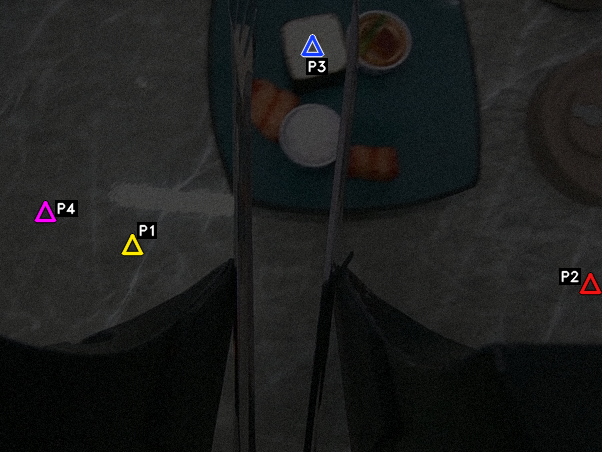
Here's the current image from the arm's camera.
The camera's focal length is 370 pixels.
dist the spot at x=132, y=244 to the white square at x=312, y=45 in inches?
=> 7.0 inches
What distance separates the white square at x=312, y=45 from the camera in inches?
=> 9.3 inches
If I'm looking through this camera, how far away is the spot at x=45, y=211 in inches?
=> 9.7 inches
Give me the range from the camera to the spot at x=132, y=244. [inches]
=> 9.8 inches
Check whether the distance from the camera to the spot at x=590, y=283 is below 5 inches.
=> No
